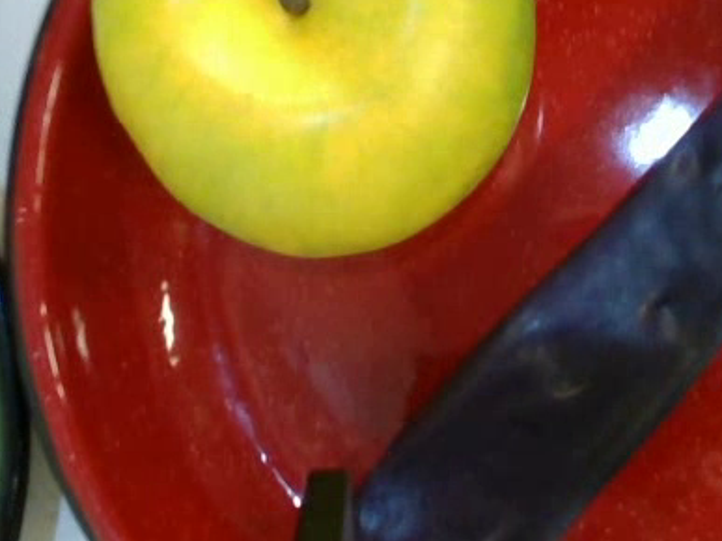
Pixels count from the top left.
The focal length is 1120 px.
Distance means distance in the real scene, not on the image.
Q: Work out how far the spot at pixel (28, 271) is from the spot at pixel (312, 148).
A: 79 mm.
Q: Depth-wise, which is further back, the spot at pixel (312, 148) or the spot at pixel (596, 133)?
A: The spot at pixel (596, 133).
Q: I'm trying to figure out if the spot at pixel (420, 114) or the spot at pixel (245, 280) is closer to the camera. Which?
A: The spot at pixel (420, 114).
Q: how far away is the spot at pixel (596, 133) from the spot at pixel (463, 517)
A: 93 mm.
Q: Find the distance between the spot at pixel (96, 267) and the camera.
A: 255 mm.
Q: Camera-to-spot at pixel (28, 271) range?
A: 244 mm.
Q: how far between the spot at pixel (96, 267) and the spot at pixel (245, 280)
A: 35 mm.
